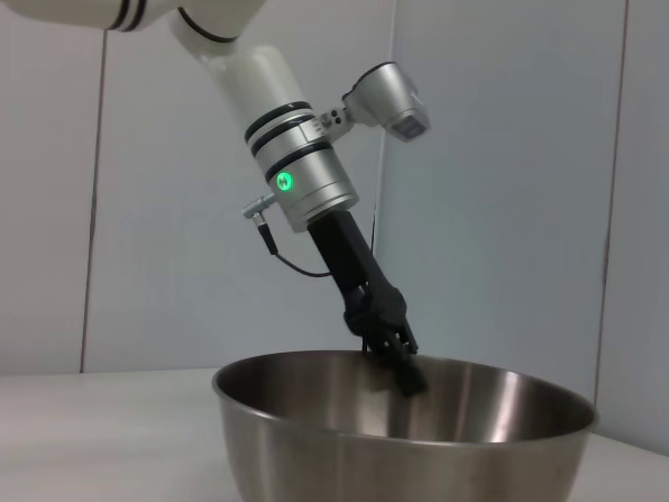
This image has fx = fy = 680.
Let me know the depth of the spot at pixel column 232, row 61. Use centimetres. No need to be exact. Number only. 52
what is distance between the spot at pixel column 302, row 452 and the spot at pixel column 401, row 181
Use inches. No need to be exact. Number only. 26
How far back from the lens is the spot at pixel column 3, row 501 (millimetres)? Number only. 452
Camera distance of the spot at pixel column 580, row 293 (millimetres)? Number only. 727
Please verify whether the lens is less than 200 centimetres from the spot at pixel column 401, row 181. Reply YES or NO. YES
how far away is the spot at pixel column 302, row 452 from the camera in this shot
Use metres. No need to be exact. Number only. 0.33
